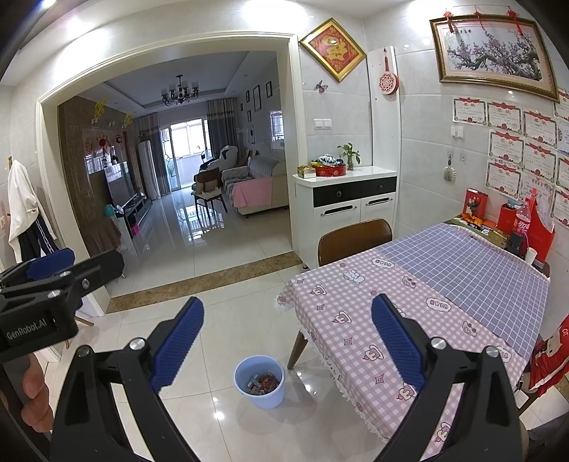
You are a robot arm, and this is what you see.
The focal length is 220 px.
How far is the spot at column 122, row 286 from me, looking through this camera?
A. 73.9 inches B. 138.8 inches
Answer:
A. 73.9 inches
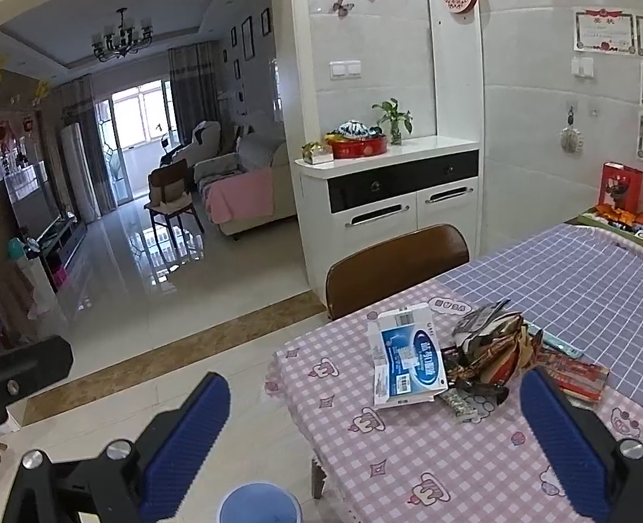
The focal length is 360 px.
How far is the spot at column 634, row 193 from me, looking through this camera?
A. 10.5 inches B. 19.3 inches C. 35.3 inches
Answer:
C. 35.3 inches
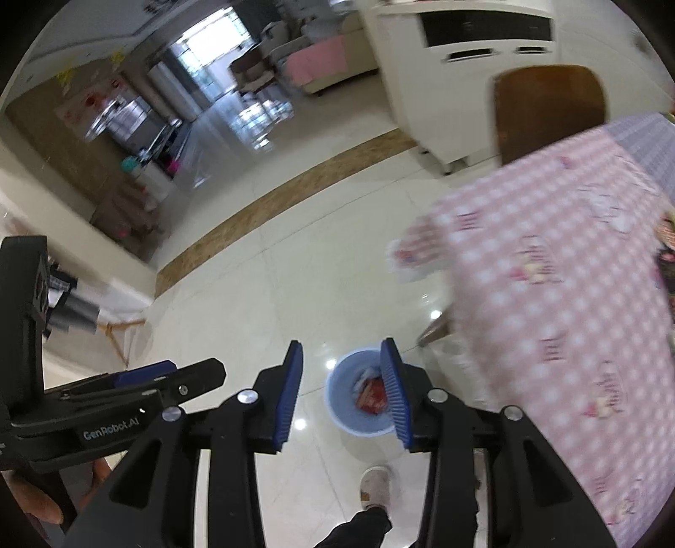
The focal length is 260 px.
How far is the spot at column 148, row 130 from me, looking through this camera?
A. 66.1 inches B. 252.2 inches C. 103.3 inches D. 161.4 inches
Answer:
C. 103.3 inches
